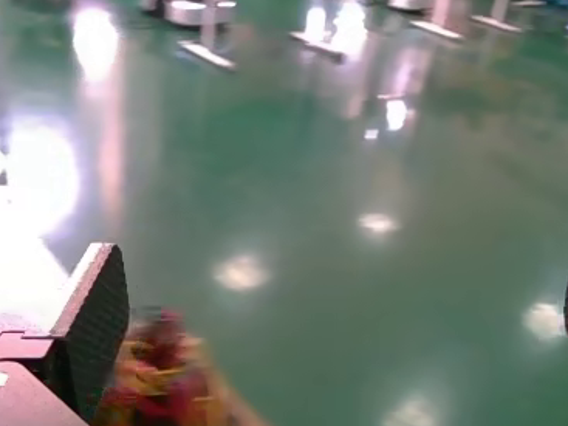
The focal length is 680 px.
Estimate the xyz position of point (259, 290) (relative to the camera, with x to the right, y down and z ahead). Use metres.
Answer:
(-0.070, 0.223, 1.951)

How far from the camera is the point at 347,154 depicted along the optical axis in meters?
2.79

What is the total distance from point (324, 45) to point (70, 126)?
1755 mm

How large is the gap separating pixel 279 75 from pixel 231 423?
3.18 m

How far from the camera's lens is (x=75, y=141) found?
104.54 inches

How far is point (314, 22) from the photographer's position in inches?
173.01

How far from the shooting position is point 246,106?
3.11 meters

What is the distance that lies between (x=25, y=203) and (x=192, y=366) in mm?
1962

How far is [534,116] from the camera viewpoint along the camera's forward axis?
11.091ft

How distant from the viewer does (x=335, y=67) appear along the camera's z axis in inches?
144.70

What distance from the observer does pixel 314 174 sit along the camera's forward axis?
2.60 metres

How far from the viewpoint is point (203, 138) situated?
2.77 metres

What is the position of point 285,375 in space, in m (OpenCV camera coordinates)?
(0.005, 0.405, 1.677)

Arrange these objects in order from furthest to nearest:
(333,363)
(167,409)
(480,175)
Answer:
1. (480,175)
2. (333,363)
3. (167,409)

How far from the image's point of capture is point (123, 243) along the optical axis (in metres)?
2.08

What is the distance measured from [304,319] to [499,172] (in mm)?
1344

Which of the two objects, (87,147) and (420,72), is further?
(420,72)

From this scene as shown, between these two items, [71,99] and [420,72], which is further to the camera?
[420,72]

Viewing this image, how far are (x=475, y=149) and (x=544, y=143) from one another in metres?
0.39

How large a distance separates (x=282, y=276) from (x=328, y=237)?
0.942ft

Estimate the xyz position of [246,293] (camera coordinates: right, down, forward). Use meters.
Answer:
(-0.105, 0.230, 1.934)

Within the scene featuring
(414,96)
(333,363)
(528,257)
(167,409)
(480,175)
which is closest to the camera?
(167,409)
